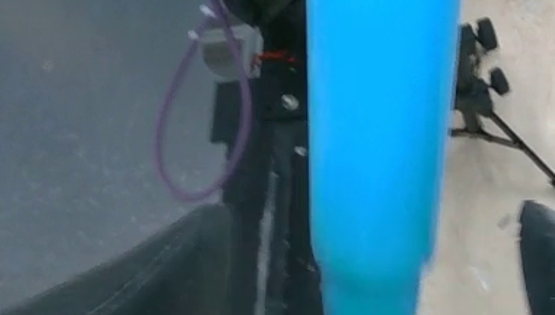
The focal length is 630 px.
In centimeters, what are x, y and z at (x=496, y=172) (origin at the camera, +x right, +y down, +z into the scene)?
(18.3, 1.3, 51.1)

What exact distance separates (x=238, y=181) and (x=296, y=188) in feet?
0.189

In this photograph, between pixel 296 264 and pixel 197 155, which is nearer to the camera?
pixel 296 264

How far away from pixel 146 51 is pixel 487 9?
14.05 inches

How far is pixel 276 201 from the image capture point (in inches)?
22.58

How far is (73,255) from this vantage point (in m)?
0.632

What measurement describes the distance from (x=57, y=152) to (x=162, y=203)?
0.145 m

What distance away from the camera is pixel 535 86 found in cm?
52.4

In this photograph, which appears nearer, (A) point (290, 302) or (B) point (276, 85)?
(A) point (290, 302)

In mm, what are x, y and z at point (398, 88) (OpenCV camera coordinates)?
(22, -13, 113)

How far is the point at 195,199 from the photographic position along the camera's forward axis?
60.5 centimetres

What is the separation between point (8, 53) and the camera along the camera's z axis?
0.776 m

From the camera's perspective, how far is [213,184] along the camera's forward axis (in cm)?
60.4

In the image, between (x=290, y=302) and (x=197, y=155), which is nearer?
(x=290, y=302)

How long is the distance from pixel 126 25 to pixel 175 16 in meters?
0.060

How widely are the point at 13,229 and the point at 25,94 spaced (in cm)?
15.6

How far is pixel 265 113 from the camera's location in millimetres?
609

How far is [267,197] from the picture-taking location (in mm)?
578

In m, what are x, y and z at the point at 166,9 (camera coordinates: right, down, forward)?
(-0.117, -0.161, 0.711)

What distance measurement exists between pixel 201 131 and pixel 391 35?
0.530 meters

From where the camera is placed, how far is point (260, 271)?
1.817ft
